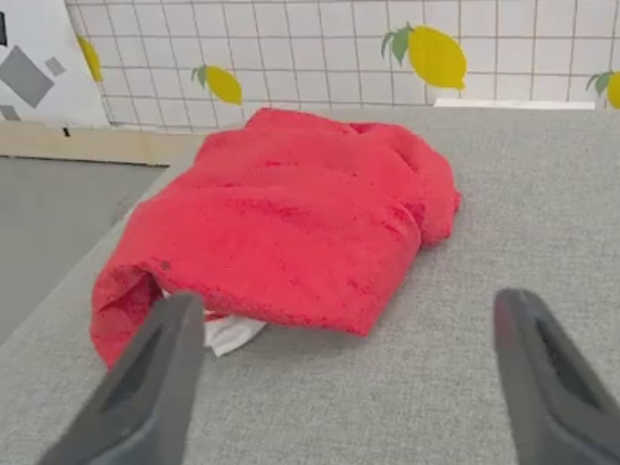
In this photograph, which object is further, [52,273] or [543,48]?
[52,273]

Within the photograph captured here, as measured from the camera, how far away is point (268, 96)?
113.3 cm

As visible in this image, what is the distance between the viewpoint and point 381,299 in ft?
1.062

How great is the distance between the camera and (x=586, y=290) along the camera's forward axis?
13.00 inches

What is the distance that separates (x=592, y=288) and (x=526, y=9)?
0.719m

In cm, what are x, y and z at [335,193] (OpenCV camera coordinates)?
(1.1, -1.8, 33.0)

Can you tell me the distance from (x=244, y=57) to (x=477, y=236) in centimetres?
81.7

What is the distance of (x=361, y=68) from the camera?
3.537 feet

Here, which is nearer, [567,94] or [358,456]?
[358,456]

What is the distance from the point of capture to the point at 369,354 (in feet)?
1.046

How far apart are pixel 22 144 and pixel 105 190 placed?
22.5 cm

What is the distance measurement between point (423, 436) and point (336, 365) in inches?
2.16

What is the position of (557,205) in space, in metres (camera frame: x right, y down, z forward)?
(0.134, -0.015, 0.391)

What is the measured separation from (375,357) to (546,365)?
0.735ft

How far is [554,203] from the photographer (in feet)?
1.286

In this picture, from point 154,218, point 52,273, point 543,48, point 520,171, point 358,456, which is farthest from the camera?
point 52,273

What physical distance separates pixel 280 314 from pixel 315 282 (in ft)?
0.069

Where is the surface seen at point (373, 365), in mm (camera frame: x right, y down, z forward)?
(28, 58, 314)

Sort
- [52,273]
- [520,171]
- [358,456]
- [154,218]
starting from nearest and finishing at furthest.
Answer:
[358,456] < [154,218] < [520,171] < [52,273]

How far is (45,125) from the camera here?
133.6 cm

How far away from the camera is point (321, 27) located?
1.059m

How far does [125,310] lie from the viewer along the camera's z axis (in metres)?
0.315
